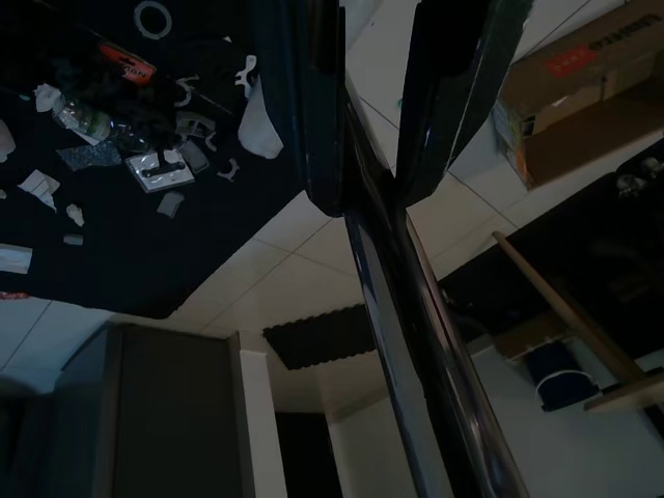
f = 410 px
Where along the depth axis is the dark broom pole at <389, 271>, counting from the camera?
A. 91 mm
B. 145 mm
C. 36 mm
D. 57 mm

A

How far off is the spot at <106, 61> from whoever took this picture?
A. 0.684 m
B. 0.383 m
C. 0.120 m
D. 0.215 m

A

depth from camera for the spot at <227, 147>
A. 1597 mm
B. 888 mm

B

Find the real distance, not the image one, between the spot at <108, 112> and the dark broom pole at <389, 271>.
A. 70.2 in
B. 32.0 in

B

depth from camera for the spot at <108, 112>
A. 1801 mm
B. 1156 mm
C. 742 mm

C

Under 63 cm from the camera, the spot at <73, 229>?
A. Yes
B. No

B

